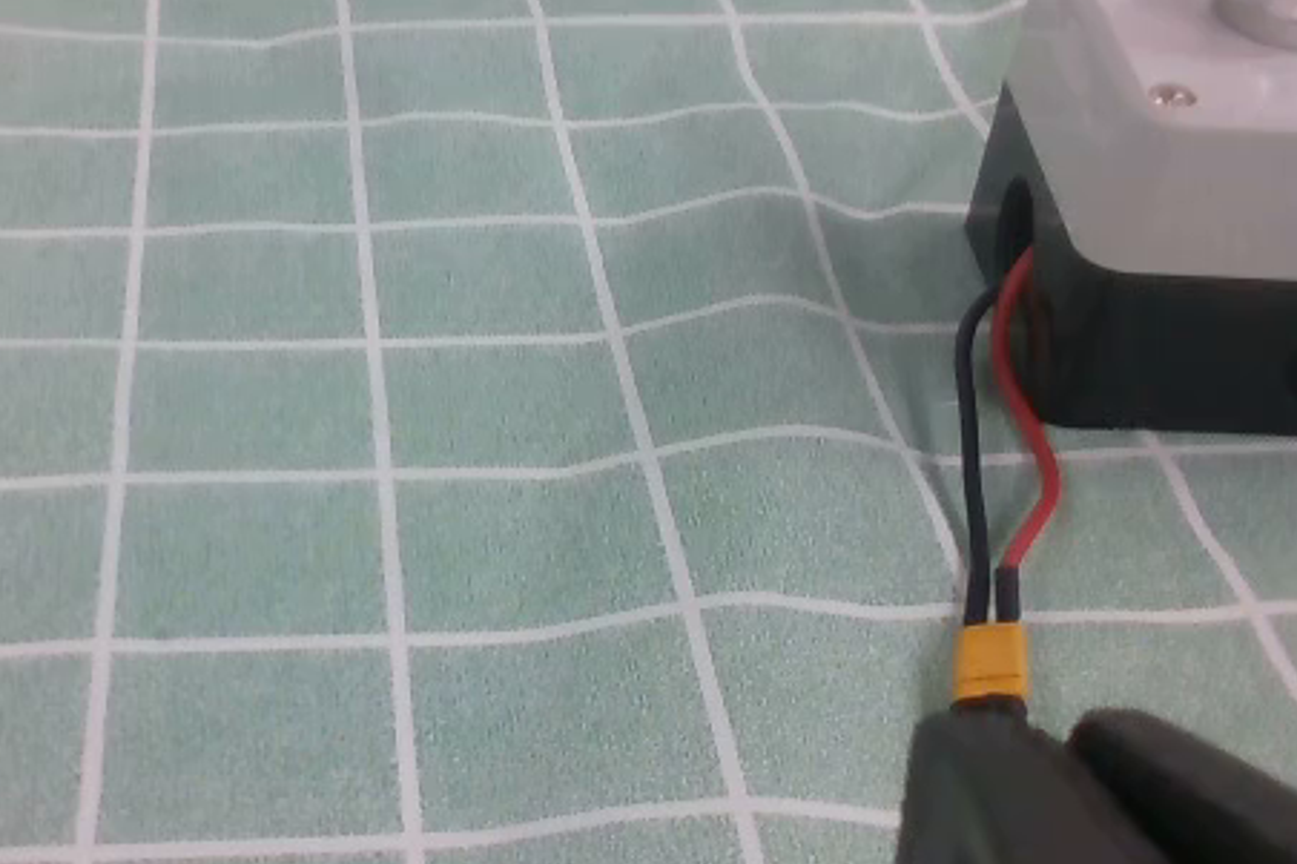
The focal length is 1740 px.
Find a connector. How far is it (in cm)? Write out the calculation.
Position in the image: (994, 653)
Endpoints: (956, 661), (1028, 661)
Apparent size = 1028 − 956 = 72 px
Real size ≈ 1.1 cm
Depth = focal length × real size / apparent size = 1740 × 1.1 / 72 = 26.6 cm
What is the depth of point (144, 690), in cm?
29.5
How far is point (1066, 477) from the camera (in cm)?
31.7
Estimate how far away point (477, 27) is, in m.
0.457
